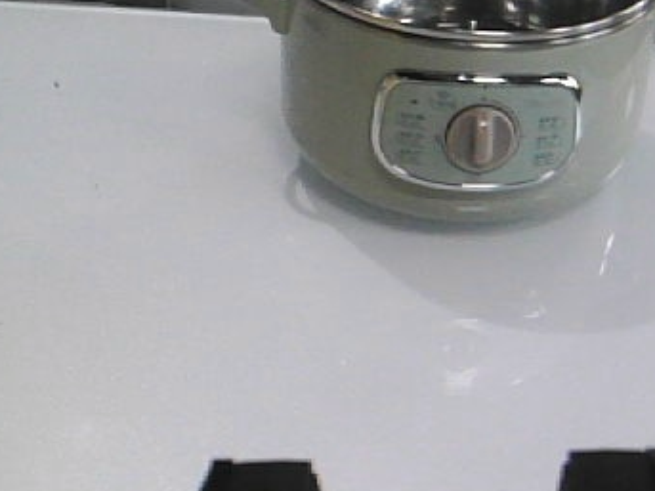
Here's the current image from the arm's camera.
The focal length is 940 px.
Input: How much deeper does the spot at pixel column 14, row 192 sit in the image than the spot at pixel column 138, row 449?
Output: My estimate is 16.4 cm.
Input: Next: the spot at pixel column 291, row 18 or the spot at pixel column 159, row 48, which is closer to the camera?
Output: the spot at pixel column 291, row 18
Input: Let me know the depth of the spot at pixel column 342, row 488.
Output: About 44.4 cm from the camera.
